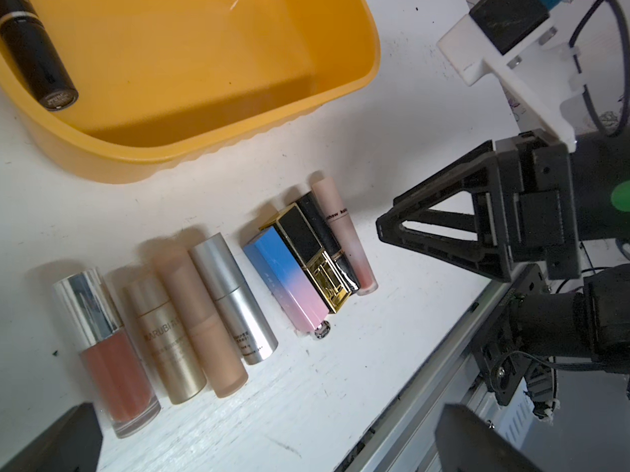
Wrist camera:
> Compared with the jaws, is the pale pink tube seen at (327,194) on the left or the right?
Right
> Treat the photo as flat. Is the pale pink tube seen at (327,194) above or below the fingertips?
Above
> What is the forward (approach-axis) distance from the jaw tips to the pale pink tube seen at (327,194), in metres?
Roughly 0.184 metres
